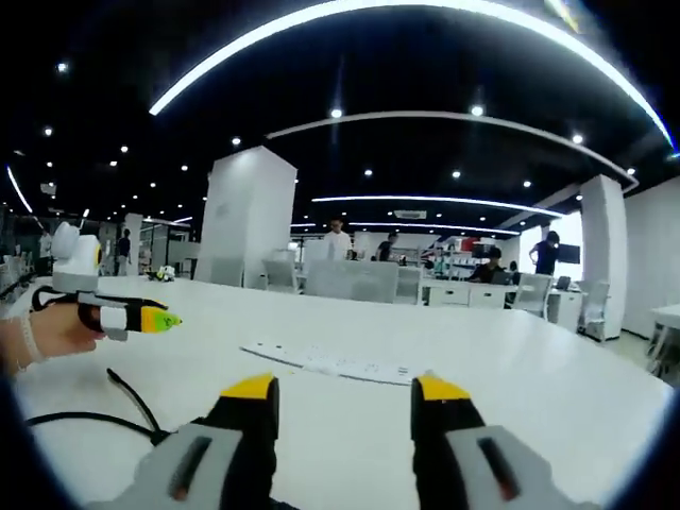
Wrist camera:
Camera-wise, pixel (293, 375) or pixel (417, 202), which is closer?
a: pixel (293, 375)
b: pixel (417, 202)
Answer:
a
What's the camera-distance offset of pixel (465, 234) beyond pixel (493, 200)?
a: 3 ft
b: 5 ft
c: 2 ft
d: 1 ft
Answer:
a
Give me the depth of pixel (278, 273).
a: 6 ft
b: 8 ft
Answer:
b
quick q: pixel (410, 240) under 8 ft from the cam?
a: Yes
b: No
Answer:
b
